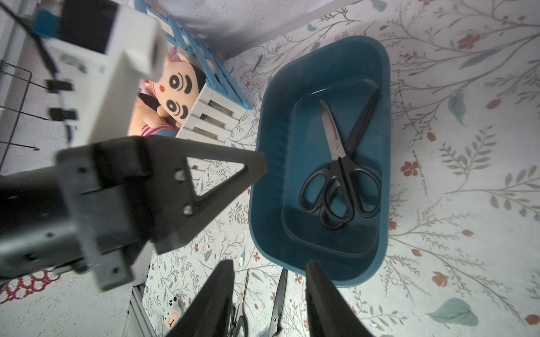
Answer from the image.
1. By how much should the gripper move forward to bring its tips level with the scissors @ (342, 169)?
Around 6.1 in forward.
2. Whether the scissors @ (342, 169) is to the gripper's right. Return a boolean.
True
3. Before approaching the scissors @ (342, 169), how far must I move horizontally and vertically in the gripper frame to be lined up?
Move 3.7 in right and 1.0 in down.
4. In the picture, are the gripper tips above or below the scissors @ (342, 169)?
In the picture, the gripper tips are below the scissors @ (342, 169).
